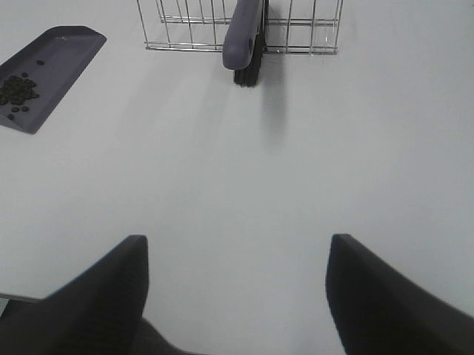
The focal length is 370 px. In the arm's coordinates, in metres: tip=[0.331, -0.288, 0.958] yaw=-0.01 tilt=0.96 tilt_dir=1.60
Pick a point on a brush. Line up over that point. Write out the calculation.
Brush: at (244, 38)
Where the gripper would land: below the picture
Gap right in the picture ≈ 0.005 m
Gap up in the picture ≈ 0.267 m
Picture right, in the arm's axes = (cos(yaw), sin(yaw)) = (cos(-0.01), sin(-0.01)) = (1.000, -0.010)
Picture up, in the arm's axes = (-sin(yaw), cos(yaw)) = (0.010, 1.000)
Move = gap right × picture right + gap up × picture up = 0.005 × (1.000, -0.010) + 0.267 × (0.010, 1.000) = (0.008, 0.267) m
New position = tip + move = (0.331, -0.288) + (0.008, 0.267) = (0.339, -0.021) m
Length of the move = √(0.008² + 0.267²) = 0.267 m
Lined up to begin with (within 0.02 m)? 0.267 ≥ 0.02, so no
